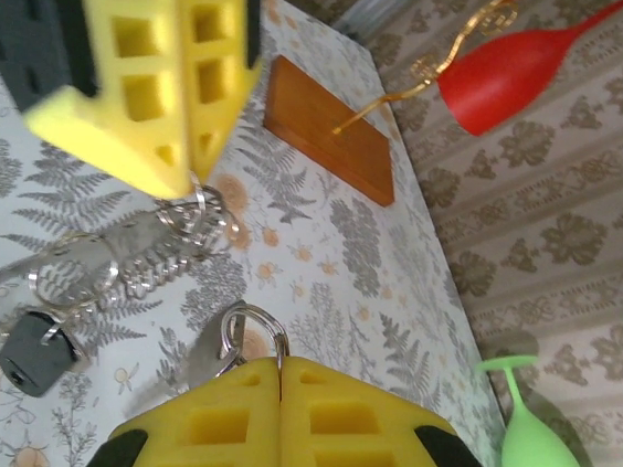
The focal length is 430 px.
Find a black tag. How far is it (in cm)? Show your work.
Pixel: (33, 364)
Edge pixels: (8, 378), (59, 330)
Size in the image = √((59 - 8)² + (378 - 330)²) = 70 px
True size ≈ 3.8 cm
Distance = focal length · true size / size in the image = 430 · 3.8 / 70 = 23.3 cm
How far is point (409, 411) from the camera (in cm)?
6.7
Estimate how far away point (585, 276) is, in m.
0.522
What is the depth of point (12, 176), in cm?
28.3
